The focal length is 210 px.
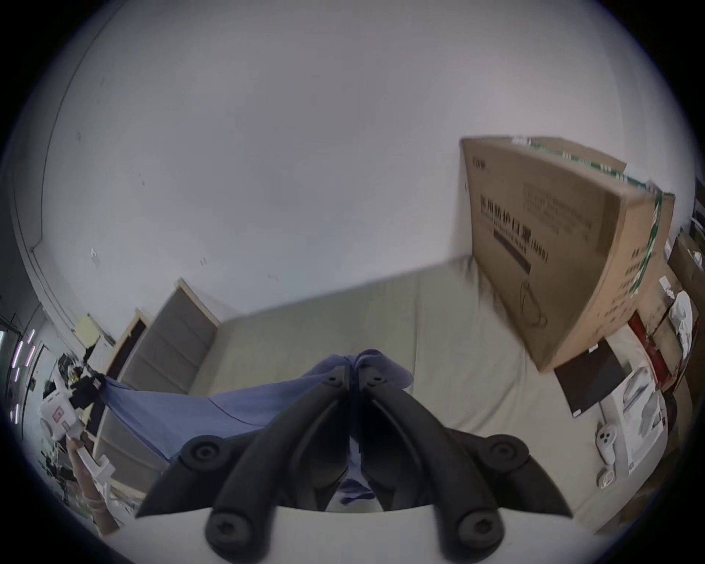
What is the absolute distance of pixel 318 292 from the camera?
1.007 m

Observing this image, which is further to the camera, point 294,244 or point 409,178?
point 294,244

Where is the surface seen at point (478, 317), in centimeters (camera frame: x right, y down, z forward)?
(42.4, 11.6, 61.4)

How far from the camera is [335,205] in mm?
749

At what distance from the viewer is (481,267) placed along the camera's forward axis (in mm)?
771

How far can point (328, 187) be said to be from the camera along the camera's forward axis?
70.6 cm

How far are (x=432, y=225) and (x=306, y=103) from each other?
2.158 feet

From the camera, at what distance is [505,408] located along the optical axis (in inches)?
14.68

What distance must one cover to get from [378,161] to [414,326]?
1.927 ft

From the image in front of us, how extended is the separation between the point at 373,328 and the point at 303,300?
43.4 centimetres

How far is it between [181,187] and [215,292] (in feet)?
1.983

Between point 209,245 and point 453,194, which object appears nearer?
point 453,194

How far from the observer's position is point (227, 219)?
771mm

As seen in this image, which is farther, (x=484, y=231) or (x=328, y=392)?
(x=484, y=231)

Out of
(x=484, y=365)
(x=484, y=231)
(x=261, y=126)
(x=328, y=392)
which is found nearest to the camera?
(x=328, y=392)

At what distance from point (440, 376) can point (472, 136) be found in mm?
815

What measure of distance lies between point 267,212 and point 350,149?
40.2 centimetres

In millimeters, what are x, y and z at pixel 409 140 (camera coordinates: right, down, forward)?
(196, -485, 588)

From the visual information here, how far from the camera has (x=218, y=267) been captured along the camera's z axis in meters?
0.923

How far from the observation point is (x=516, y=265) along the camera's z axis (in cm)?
48.7

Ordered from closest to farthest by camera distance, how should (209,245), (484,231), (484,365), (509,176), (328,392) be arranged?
(328,392) → (509,176) → (484,365) → (484,231) → (209,245)

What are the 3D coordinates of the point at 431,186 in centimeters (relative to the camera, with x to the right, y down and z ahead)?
(29.3, -35.7, 68.9)

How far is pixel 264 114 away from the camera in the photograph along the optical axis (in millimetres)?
523
